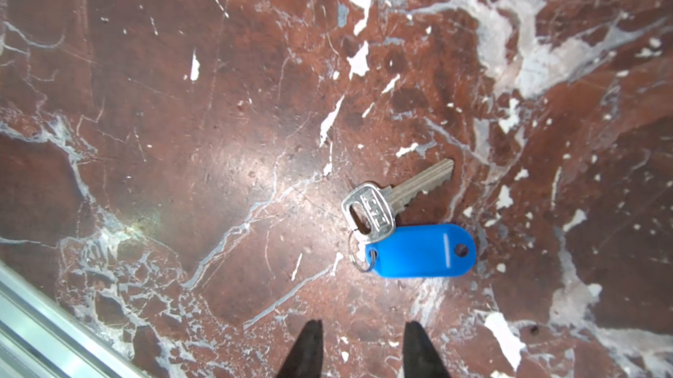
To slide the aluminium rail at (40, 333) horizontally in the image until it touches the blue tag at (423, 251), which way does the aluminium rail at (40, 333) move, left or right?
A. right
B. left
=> A. right
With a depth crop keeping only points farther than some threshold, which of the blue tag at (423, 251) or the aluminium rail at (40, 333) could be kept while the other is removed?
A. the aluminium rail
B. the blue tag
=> A. the aluminium rail
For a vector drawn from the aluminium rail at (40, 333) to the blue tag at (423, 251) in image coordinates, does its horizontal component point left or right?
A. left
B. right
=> B. right
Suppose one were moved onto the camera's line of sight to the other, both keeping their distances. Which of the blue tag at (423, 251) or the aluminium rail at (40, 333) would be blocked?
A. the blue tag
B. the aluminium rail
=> B. the aluminium rail
